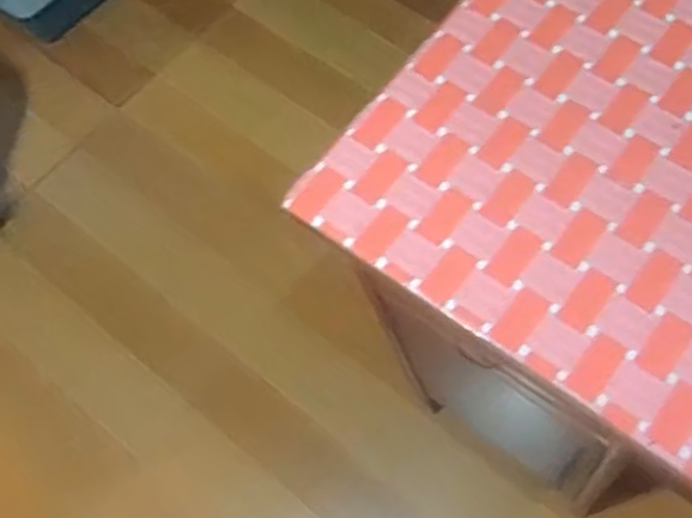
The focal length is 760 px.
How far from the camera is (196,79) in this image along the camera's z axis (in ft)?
5.710

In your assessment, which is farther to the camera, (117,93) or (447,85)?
(117,93)

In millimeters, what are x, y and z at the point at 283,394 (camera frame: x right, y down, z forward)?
(-107, 250, 1434)

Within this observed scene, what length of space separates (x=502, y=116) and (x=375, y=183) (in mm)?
125

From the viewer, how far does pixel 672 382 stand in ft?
1.701

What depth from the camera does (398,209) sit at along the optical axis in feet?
2.062

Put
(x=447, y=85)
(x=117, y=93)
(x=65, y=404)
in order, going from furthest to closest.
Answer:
(x=117, y=93) > (x=65, y=404) > (x=447, y=85)

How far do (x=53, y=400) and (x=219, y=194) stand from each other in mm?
484

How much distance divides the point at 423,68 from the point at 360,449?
88.5cm

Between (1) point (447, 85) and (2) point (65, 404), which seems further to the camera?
(2) point (65, 404)

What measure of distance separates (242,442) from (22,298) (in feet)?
1.645

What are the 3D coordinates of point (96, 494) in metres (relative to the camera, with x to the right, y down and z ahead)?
(-0.420, 0.410, 1.401)

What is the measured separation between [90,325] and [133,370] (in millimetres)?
122

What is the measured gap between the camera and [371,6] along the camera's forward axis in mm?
1672

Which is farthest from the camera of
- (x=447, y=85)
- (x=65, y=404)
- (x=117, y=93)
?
(x=117, y=93)

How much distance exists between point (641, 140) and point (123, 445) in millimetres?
1115

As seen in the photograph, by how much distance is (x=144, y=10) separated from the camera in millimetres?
1802

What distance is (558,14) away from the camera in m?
0.676

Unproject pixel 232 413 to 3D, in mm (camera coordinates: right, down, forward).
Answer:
(-199, 286, 1452)

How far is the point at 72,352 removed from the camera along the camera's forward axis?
4.894 ft

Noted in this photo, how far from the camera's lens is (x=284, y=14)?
1.731 m

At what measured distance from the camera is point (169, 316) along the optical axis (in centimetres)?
150.4

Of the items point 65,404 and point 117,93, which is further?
point 117,93
